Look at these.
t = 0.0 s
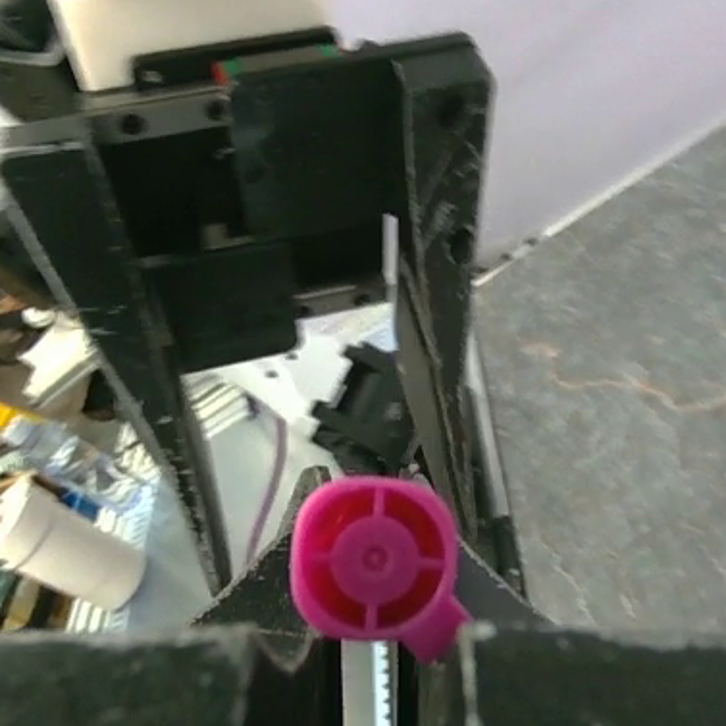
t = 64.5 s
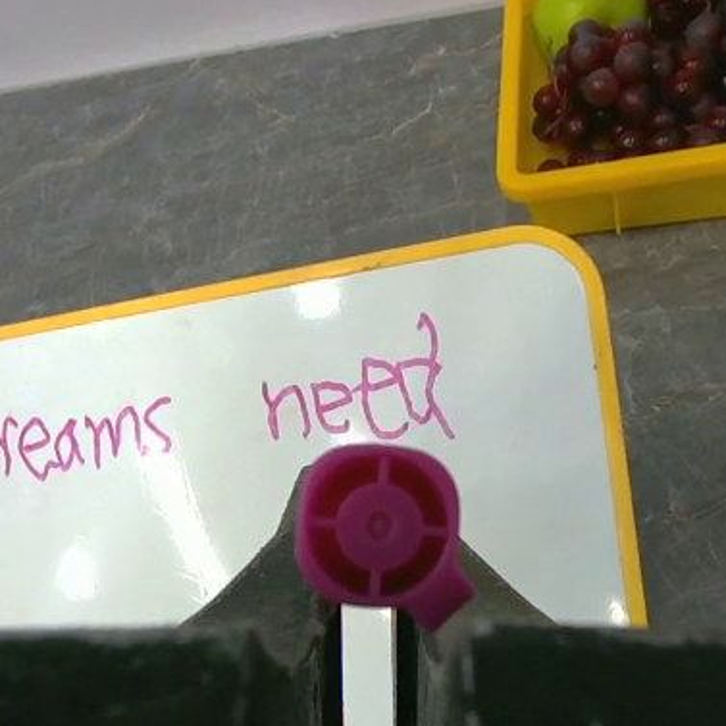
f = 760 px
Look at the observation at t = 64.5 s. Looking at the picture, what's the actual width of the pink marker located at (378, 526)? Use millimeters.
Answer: 15 mm
